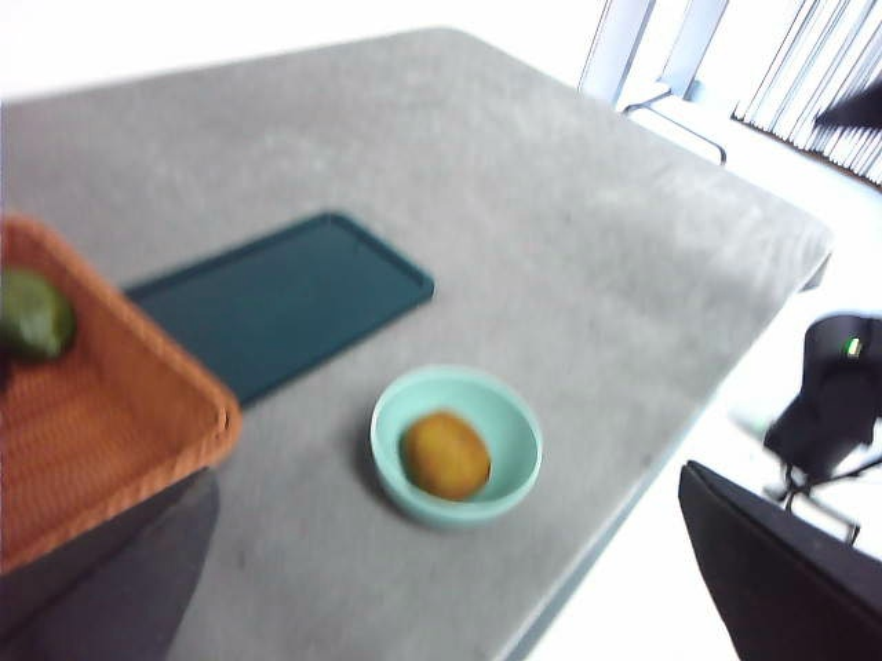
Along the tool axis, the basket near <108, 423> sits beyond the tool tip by 27.9 centimetres.
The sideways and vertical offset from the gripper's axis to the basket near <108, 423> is 23.8 centimetres left and 14.0 centimetres down.
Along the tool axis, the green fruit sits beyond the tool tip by 29.5 centimetres.
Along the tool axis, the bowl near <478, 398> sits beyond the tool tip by 32.7 centimetres.
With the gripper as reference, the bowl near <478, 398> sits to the right.
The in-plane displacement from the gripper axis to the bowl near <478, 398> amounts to 2.0 centimetres right and 14.6 centimetres down.
